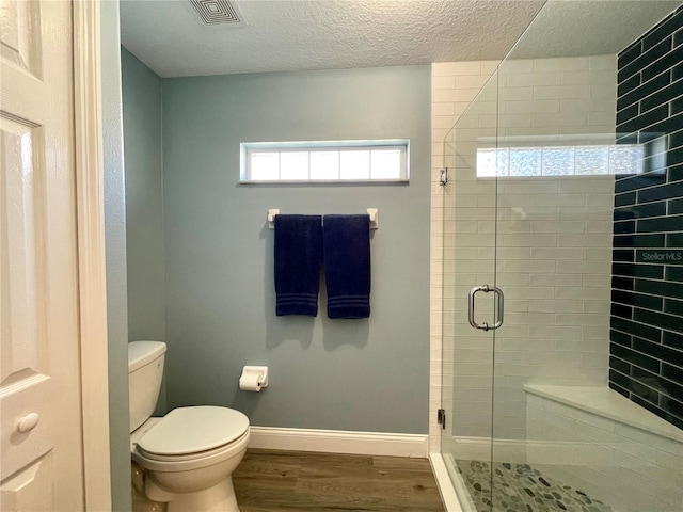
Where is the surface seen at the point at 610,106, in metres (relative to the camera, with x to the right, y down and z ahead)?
(1.32, -0.73, 1.36)

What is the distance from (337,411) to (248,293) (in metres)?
0.90

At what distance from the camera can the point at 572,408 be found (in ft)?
4.47

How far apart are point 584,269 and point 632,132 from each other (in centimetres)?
67

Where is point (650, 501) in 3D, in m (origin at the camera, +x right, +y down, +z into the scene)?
(1.26, 1.00, 1.13)

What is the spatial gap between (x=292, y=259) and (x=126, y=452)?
1.04 meters

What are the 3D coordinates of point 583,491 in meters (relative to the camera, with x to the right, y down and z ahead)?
(1.11, 1.08, 1.27)

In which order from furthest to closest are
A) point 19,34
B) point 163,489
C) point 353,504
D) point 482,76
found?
1. point 482,76
2. point 353,504
3. point 163,489
4. point 19,34

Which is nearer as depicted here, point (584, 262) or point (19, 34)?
point (19, 34)

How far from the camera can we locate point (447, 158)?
1.60 metres

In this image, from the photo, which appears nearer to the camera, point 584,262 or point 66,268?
point 66,268

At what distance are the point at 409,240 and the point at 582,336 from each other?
102 cm

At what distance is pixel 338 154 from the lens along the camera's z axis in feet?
5.67

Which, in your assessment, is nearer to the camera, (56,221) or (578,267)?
(56,221)

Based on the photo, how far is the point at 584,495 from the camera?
4.15ft

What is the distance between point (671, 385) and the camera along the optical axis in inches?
46.8

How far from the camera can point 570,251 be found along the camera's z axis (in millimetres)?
1448

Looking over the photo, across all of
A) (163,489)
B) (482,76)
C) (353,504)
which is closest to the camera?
(163,489)

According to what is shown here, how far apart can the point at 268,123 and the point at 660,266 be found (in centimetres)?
207

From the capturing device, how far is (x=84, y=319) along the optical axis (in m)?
0.69

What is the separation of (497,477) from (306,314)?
1213mm

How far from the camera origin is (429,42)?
1.42 m

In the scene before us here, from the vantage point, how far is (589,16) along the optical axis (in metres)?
1.25
